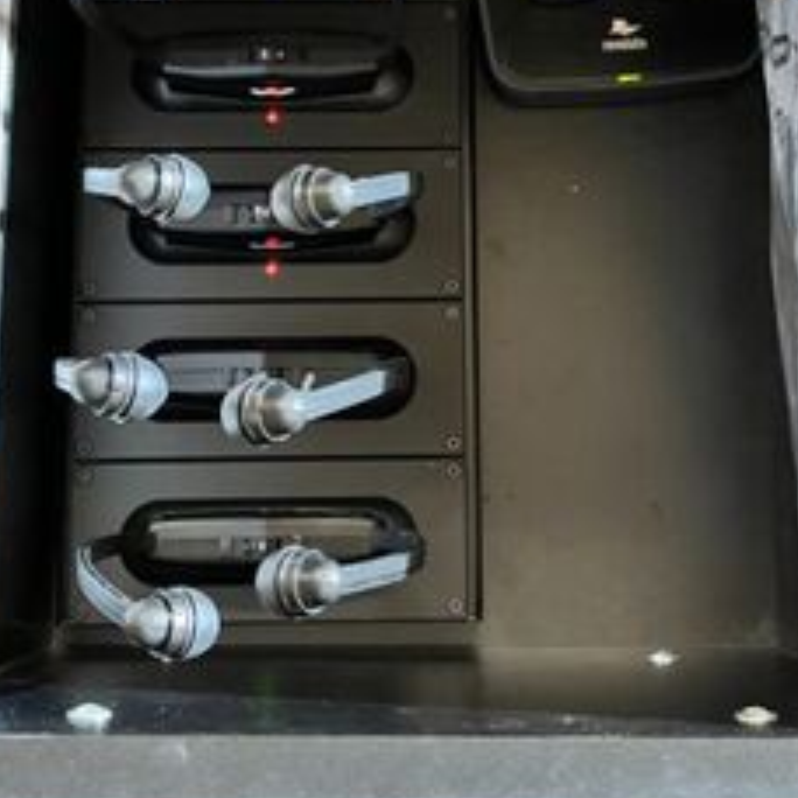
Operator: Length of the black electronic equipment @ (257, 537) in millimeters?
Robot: I'd say 109 mm.
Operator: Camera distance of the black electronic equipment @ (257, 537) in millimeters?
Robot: It's about 920 mm away.
